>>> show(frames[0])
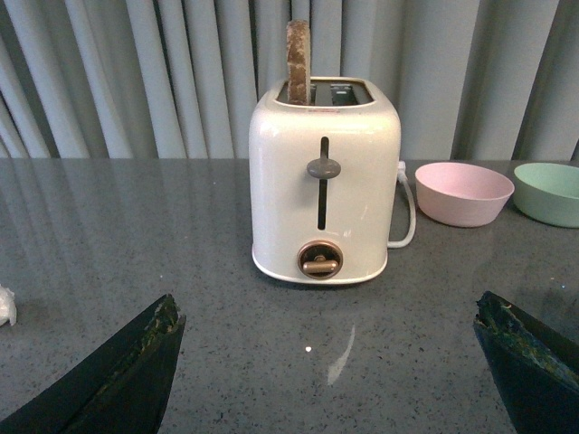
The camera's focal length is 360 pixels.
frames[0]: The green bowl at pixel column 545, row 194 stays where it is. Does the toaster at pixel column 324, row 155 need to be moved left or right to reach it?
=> Right
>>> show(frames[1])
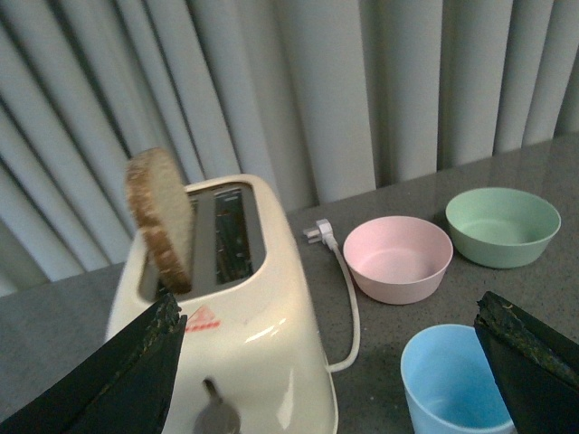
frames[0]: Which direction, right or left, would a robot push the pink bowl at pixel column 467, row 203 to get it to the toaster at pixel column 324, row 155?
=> Left
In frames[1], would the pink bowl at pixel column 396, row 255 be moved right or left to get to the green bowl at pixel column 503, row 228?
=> Right
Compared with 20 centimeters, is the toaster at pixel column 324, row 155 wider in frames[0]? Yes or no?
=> No
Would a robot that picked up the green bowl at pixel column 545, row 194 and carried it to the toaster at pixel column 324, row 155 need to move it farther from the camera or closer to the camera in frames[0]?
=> Closer
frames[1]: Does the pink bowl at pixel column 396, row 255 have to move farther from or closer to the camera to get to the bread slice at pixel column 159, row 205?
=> Closer
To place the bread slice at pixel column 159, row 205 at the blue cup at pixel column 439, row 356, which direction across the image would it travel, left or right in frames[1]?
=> Right
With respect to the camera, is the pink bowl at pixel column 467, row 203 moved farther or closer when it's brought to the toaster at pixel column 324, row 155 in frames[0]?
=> Closer
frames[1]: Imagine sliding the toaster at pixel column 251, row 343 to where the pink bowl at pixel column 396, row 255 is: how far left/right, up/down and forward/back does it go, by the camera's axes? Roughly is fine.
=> Right 15 centimeters, up 2 centimeters and forward 25 centimeters
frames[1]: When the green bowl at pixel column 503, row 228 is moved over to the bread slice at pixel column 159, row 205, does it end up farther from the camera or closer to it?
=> Closer
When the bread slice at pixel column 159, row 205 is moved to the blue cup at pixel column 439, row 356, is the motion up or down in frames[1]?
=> Down
